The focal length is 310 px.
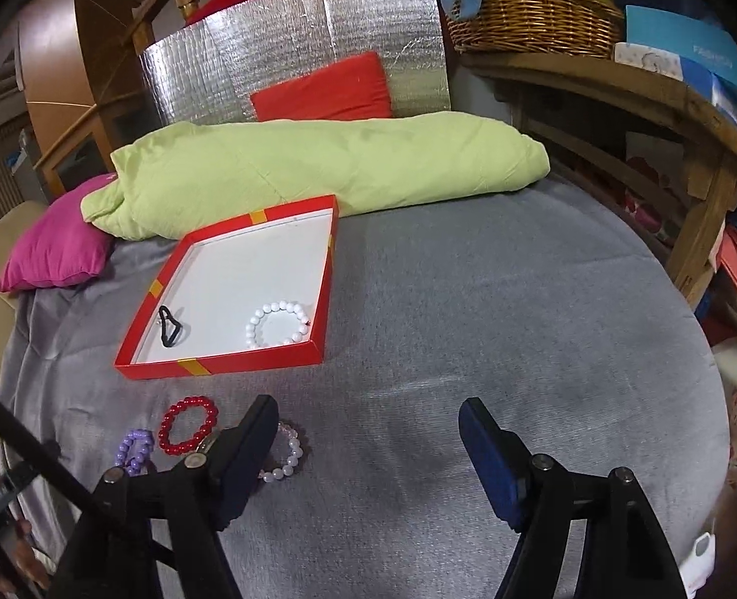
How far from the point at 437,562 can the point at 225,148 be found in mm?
549

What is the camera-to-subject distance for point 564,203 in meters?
0.38

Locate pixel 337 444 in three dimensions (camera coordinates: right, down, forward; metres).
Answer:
(-0.022, 0.103, 0.200)

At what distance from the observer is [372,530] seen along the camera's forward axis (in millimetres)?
154

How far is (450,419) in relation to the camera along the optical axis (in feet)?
0.66

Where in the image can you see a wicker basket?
(530,15)

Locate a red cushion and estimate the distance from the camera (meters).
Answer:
[325,87], 0.748 meters

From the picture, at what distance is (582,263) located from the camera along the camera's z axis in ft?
0.97

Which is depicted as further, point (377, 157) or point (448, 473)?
point (377, 157)

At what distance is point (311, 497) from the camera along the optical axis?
17.4 cm

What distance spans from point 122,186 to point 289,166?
356mm

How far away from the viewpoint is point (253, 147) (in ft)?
1.31

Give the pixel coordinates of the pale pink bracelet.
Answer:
(291, 459)

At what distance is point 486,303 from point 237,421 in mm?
247

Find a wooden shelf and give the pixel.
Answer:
(610,84)

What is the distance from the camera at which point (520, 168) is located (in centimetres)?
38.5

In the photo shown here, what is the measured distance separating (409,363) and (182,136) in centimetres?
64.4

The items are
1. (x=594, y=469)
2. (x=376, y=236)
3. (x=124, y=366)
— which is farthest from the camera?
(x=376, y=236)

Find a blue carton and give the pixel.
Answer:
(699, 60)

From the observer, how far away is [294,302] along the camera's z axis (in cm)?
30.9

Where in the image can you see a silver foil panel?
(286,40)

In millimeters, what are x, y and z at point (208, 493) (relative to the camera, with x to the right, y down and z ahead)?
(-42, 51, 61)

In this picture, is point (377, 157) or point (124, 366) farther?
point (377, 157)
